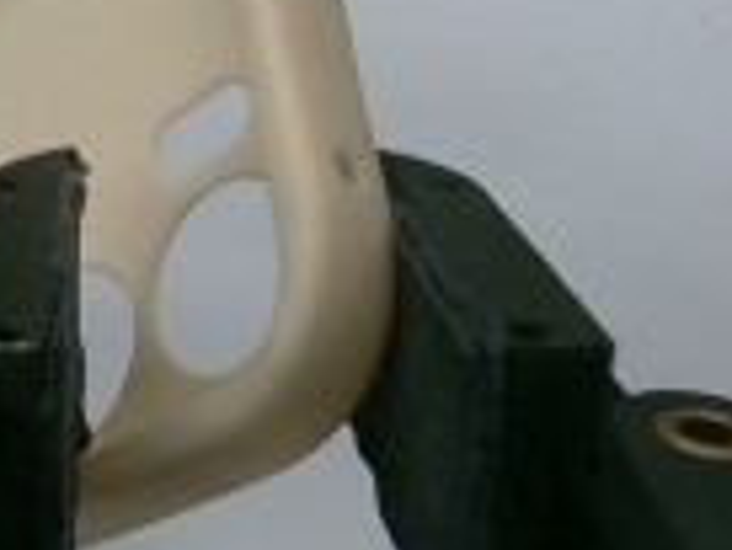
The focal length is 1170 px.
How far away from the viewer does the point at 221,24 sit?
0.12 meters

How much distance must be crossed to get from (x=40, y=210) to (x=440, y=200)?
3.2cm

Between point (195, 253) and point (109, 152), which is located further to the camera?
point (195, 253)

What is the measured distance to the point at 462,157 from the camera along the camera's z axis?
0.32 meters

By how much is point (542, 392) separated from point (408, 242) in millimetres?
19

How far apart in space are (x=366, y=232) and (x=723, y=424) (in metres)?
0.03

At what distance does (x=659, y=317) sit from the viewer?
274mm

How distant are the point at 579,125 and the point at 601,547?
25.4 centimetres

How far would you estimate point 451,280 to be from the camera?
83 millimetres

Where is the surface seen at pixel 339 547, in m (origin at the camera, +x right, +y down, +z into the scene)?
(-0.007, 0.056, 0.251)

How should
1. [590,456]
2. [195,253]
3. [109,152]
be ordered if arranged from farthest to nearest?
[195,253]
[109,152]
[590,456]

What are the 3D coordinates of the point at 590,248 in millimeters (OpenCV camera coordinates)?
(51, -7, 290)

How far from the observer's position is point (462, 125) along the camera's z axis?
328 millimetres

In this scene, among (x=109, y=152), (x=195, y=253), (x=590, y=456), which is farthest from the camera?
(x=195, y=253)

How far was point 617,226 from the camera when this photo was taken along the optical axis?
0.965 ft

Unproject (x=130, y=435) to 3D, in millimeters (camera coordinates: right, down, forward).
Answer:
(-19, 13, 95)

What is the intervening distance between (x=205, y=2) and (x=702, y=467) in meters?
0.08

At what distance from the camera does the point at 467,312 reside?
80 mm

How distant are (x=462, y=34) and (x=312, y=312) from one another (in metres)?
0.28

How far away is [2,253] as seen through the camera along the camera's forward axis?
8.3 cm

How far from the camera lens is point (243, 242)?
0.32 m
